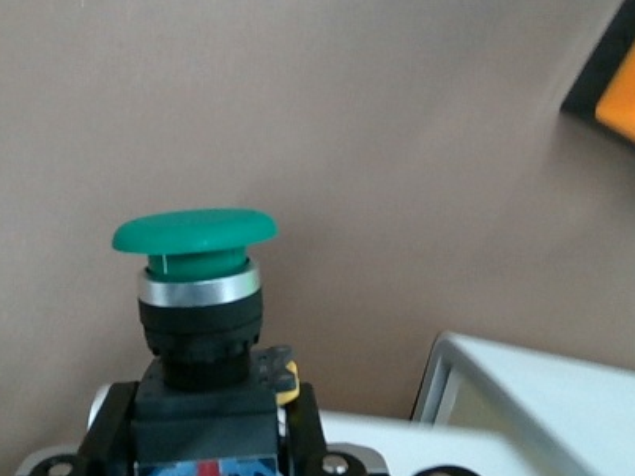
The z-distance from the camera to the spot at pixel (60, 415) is 13.3 inches.
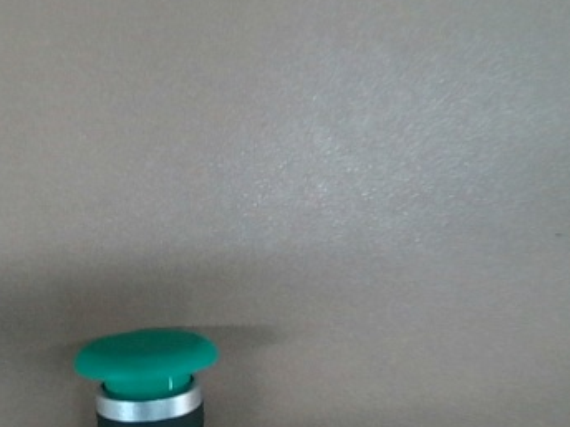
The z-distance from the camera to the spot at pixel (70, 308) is 7.2 inches.
